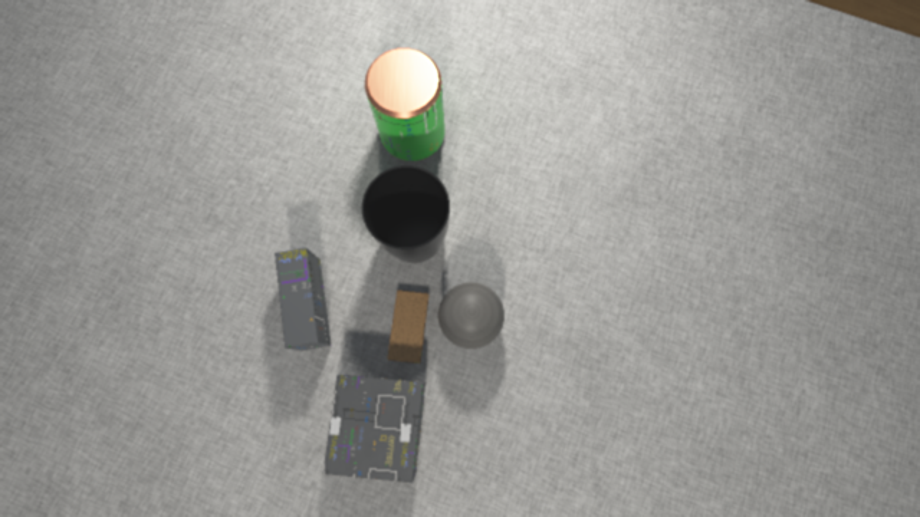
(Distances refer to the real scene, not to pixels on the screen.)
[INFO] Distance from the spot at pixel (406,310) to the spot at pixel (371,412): 110 millimetres
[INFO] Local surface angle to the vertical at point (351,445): 90 degrees
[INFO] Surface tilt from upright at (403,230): 90 degrees
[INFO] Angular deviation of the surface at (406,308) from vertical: 90 degrees
